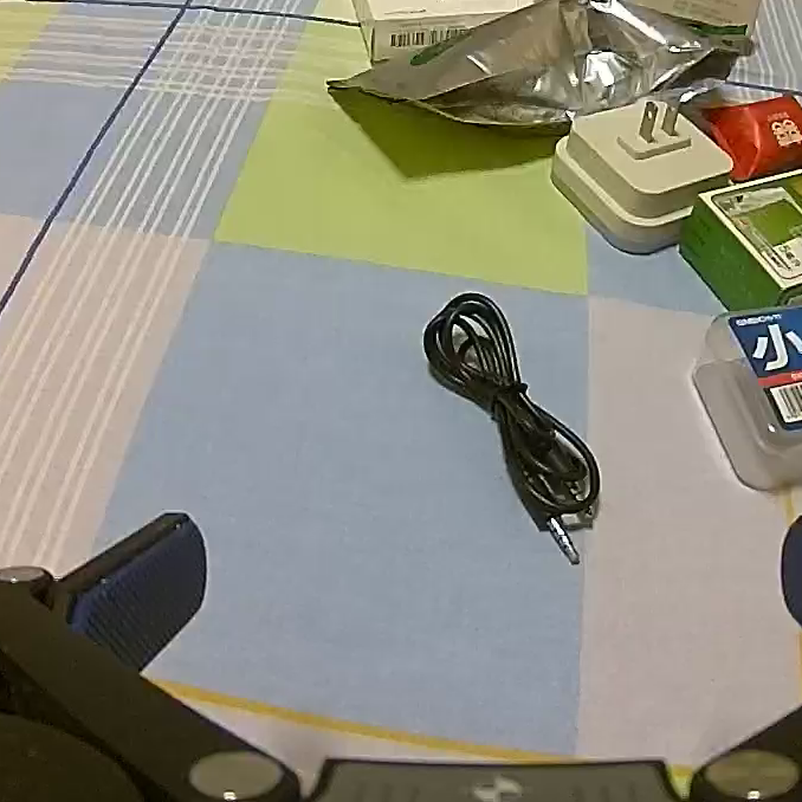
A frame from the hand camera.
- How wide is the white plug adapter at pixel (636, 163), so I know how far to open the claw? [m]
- approximately 0.059 metres
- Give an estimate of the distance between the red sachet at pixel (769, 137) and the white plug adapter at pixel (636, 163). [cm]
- approximately 8.6 centimetres
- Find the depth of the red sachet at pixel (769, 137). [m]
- approximately 0.393 metres
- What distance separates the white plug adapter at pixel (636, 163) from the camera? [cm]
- approximately 34.8 centimetres
